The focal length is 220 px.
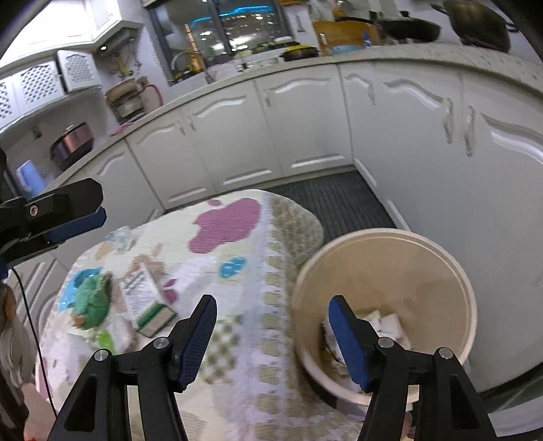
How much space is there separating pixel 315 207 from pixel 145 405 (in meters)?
1.173

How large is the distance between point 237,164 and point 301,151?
40.3cm

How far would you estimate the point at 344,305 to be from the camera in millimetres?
100

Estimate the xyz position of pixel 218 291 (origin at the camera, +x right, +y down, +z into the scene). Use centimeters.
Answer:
(-6.1, 8.1, 23.6)

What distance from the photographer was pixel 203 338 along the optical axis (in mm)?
89

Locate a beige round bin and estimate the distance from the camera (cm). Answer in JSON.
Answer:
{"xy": [384, 255], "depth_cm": 34.0}

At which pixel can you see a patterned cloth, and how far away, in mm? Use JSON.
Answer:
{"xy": [239, 241], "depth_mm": 295}

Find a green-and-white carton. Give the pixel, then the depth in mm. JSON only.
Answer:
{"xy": [147, 297], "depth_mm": 219}

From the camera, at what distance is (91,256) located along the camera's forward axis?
41.8 centimetres

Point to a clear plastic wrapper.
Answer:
[120, 239]

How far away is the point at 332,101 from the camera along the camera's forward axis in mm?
1085

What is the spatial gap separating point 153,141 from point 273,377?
1.461 meters

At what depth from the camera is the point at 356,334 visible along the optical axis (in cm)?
7.6

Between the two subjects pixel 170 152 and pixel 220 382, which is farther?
pixel 170 152

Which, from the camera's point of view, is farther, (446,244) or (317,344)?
(446,244)

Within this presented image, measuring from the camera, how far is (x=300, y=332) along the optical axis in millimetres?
246

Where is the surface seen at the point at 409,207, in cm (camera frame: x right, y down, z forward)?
(49.5, -5.9, 67.7)

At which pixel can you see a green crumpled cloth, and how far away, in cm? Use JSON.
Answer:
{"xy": [94, 301], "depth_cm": 23.4}

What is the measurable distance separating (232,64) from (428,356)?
182.3 cm

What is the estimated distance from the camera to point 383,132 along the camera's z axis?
74.2 cm

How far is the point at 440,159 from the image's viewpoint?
16.53 inches

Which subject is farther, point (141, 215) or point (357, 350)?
point (141, 215)
